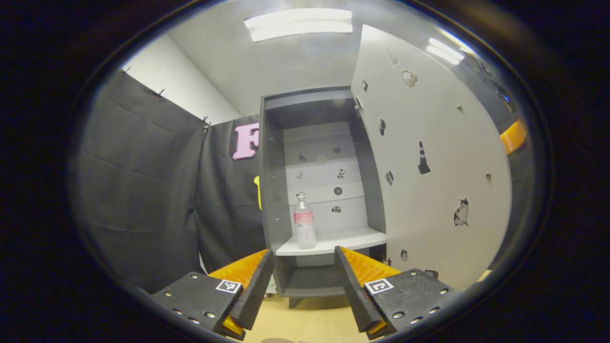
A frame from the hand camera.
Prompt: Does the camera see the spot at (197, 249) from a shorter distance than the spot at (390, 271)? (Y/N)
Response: N.

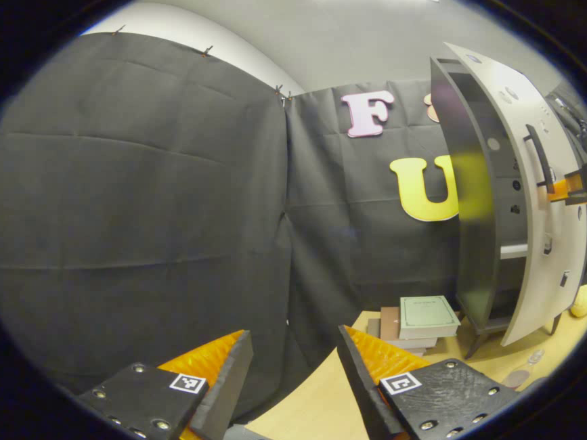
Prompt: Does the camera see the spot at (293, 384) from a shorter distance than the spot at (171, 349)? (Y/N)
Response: N.

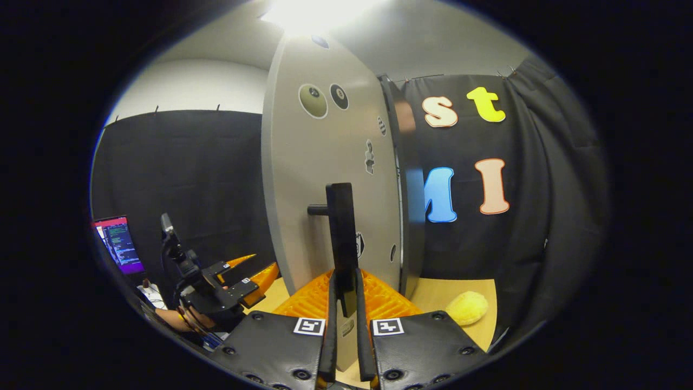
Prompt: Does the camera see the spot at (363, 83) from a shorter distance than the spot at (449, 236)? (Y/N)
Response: Y.

